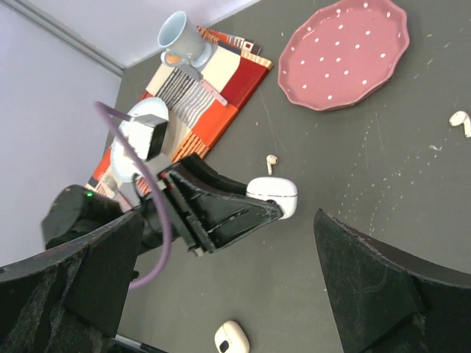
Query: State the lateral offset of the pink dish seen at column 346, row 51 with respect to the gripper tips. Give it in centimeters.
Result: right 17.6
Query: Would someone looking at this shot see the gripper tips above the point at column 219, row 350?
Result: yes
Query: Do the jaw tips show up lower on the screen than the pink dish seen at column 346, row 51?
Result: yes
